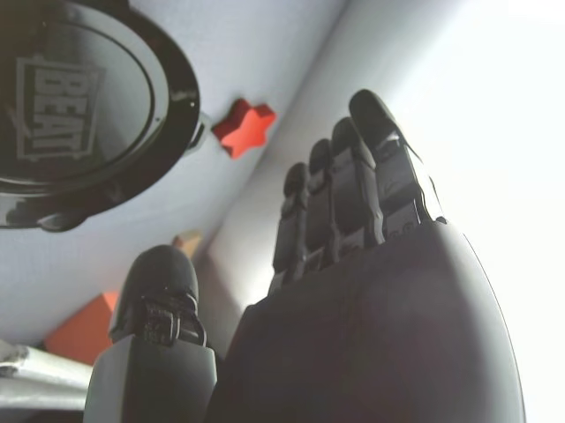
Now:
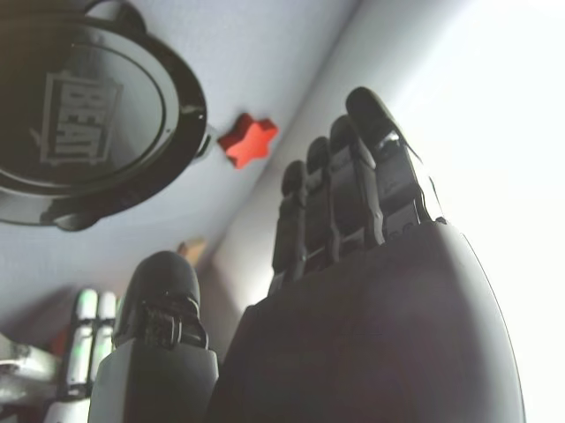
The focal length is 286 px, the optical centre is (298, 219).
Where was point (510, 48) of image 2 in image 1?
[525, 24]
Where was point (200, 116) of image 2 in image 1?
[192, 104]
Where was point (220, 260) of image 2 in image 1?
[216, 253]
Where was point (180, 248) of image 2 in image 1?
[175, 241]
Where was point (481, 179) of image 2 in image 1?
[490, 165]
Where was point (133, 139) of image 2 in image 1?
[122, 129]
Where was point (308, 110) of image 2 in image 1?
[307, 94]
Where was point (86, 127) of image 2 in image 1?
[67, 117]
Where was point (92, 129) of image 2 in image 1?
[73, 120]
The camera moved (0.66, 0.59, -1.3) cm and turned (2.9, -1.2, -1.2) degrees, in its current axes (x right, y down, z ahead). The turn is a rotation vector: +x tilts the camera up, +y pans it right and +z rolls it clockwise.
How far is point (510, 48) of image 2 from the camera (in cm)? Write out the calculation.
Same point in image 1: (525, 24)
Lens distortion: too large to triangulate
Estimated depth ≈ 21.3 cm
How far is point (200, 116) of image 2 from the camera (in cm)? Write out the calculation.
Same point in image 1: (192, 104)
Lens distortion: small
Without the rotation = (192, 104) rotated by (-2.9, 1.2, 1.2) degrees = (203, 119)
Parallax in x = 203 - 200 = 3 px, too small to triangulate
Estimated depth ≈ 20.3 cm
